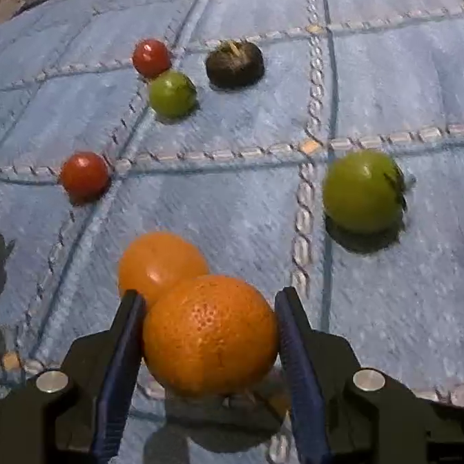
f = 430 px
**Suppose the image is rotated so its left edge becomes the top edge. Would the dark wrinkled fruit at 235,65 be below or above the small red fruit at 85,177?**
Below.

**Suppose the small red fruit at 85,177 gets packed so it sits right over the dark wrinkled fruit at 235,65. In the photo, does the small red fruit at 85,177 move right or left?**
Right.

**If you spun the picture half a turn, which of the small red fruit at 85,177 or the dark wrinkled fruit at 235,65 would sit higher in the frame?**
The small red fruit.

